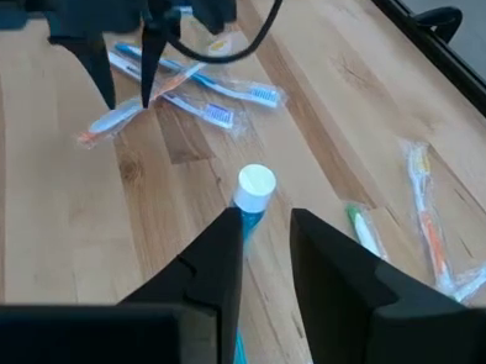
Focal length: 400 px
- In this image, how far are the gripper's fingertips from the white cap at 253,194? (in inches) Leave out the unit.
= 4.8
